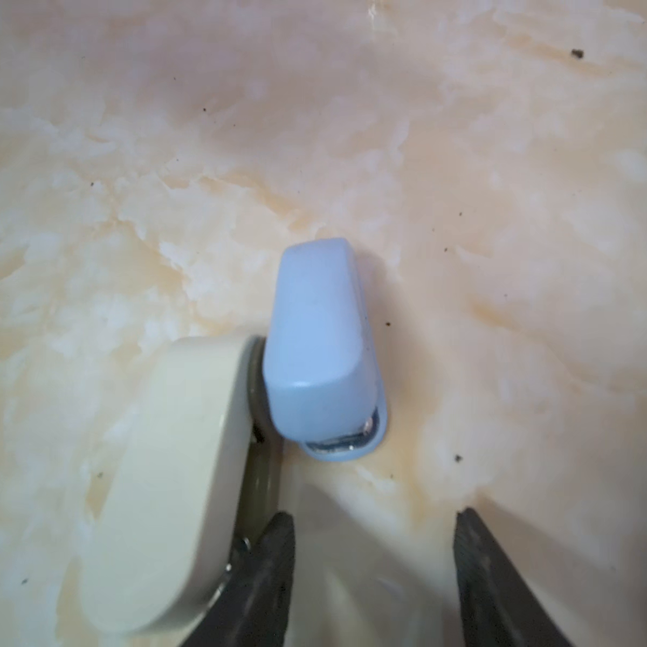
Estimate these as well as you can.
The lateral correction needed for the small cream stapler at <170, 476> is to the left.
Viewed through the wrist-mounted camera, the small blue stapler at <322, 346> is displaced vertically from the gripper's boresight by 46 millimeters up.
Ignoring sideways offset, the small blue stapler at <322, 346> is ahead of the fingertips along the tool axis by 10 millimeters.
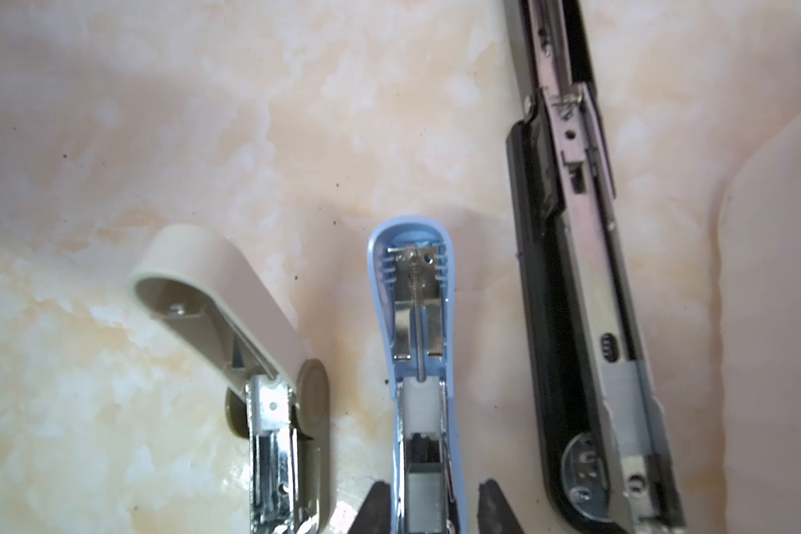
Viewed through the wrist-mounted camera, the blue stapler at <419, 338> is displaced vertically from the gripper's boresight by 23 millimeters up.
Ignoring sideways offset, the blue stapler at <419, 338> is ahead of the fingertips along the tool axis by 41 millimeters.
